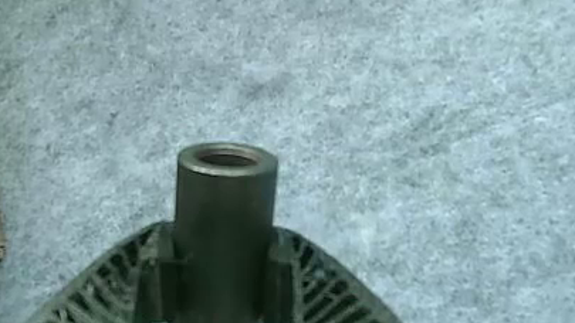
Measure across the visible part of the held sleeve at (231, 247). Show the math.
Actual size ≈ 1.7 cm
Opposite edges: (176, 245), (271, 249)
Apparent size = √((271 - 176)² + (249 - 245)²) = 95 px
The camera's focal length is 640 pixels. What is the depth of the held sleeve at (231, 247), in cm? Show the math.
Depth = focal length × actual size / apparent size = 640 × 1.7 / 95 = 11.5 cm
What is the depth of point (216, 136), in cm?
20.4
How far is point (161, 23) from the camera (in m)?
0.23
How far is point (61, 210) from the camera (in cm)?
20.9
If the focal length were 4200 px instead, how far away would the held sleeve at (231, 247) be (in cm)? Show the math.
Depth = focal length × actual size / apparent size = 4200 × 1.7 / 95 = 75.2 cm
